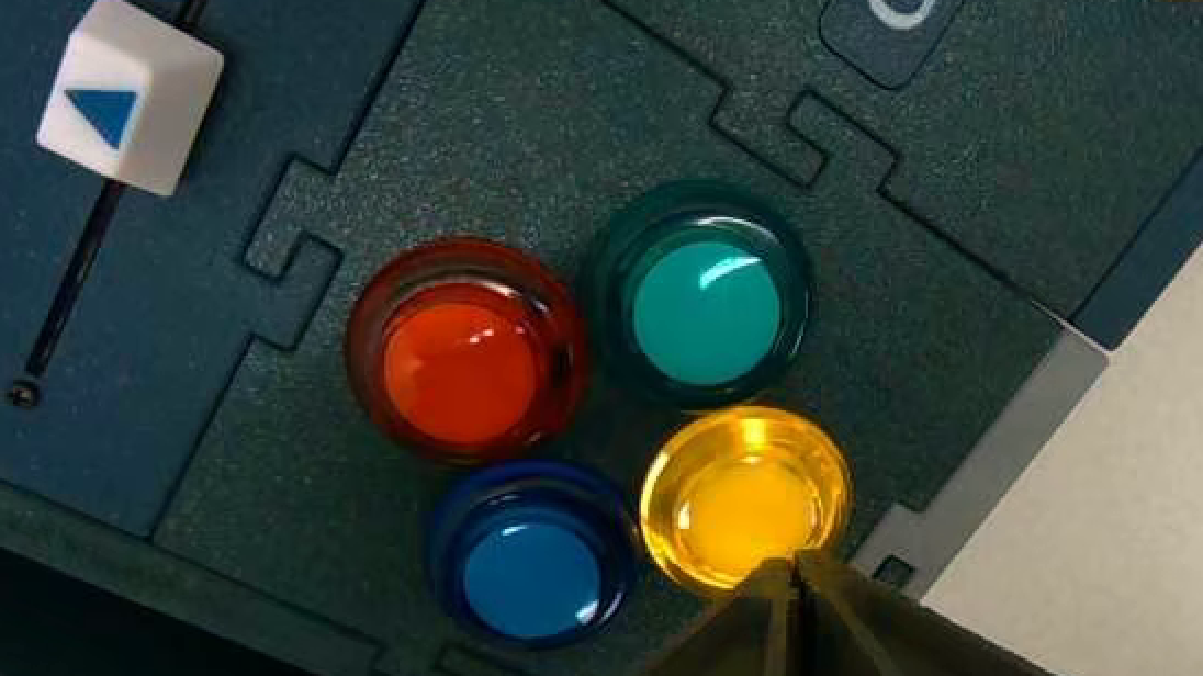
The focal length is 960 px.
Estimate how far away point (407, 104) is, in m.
0.121
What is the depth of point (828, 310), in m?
0.139
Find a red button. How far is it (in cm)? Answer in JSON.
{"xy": [466, 350], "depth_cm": 12.6}
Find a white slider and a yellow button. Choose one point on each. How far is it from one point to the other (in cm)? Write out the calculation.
White slider: pixel (128, 93), depth ~ 10.3 cm
Yellow button: pixel (743, 497), depth ~ 14.2 cm
Gap across the image ~ 8.2 cm
Depth gap = 14.2 - 10.3 = 3.9 cm
Distance = sqrt(gap across the image**2 + depth gap**2) = sqrt(8.2**2 + 3.9**2) = 9.1 cm
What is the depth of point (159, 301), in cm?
12.6
